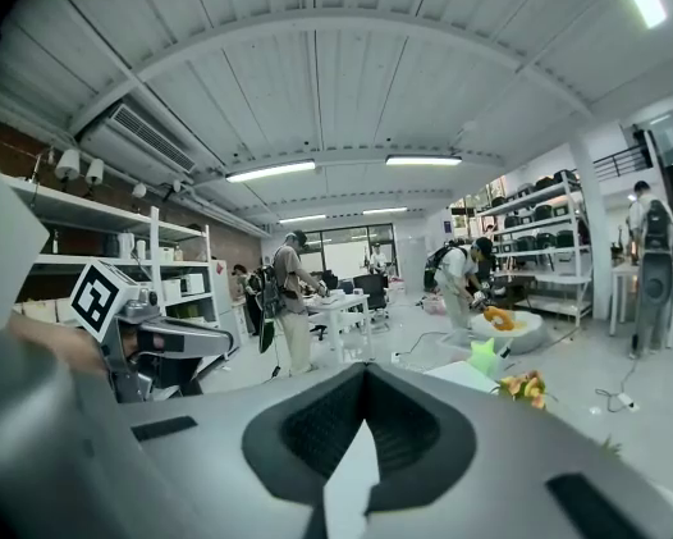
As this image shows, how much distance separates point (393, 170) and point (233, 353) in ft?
14.004

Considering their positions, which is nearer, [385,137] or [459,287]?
[459,287]

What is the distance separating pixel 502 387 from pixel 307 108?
101.27 inches

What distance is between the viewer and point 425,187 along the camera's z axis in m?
4.169

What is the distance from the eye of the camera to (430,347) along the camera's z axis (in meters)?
2.081

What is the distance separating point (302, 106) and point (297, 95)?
0.173 m

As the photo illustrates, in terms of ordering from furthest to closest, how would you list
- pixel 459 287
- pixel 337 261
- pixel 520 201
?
1. pixel 337 261
2. pixel 520 201
3. pixel 459 287

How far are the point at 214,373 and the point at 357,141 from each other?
369.2 cm

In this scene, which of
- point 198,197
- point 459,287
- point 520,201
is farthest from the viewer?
point 198,197

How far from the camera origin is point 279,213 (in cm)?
460.9

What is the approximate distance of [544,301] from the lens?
1942mm

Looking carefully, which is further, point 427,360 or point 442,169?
point 442,169

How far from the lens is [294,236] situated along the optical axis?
1960 millimetres

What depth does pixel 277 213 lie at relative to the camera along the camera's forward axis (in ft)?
15.085

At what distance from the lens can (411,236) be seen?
188.36 inches

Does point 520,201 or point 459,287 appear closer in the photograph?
point 459,287

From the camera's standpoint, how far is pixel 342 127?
2119mm

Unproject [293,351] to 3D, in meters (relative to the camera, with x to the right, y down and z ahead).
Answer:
(-0.442, 0.814, 1.856)

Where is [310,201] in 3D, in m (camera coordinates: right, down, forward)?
(-0.648, -1.616, 4.516)

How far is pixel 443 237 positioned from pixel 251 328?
5.169 m

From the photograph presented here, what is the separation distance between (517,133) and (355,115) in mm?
2493

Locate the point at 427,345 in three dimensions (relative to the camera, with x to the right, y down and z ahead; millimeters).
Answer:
(1136, 966, 2170)

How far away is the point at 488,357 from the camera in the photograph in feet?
4.035
